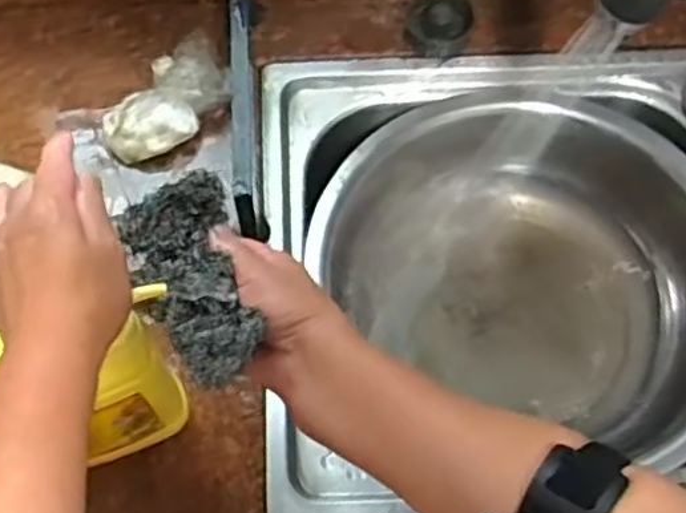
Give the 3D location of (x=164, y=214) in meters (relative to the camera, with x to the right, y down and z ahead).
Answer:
(-0.109, -0.025, 0.475)

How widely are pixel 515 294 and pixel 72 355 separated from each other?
496mm

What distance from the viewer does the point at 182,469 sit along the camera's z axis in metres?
0.590

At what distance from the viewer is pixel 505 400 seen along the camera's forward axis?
2.357 ft

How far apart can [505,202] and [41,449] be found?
56.8 centimetres

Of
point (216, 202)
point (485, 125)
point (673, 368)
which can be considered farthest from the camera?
point (485, 125)

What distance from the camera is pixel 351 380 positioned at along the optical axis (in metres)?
0.411

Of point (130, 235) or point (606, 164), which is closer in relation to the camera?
point (130, 235)

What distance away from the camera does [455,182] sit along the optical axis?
796 millimetres

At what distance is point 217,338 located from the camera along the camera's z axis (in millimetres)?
429

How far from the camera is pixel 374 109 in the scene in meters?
0.748

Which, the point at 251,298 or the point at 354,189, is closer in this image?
the point at 251,298

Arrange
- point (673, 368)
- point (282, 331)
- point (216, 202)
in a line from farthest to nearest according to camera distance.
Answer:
1. point (673, 368)
2. point (216, 202)
3. point (282, 331)

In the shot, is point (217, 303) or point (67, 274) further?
point (217, 303)

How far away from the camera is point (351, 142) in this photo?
75.1cm

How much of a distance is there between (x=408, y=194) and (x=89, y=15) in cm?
35.7

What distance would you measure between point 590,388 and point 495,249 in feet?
0.543

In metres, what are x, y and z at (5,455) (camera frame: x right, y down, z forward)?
(-0.148, 0.087, 0.330)

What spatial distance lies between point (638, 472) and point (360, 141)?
1.520 feet

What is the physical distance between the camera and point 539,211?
0.786 metres

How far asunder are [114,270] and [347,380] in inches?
5.34

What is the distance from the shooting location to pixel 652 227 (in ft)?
2.431

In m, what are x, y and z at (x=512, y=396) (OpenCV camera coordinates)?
(0.158, 0.131, 0.719)
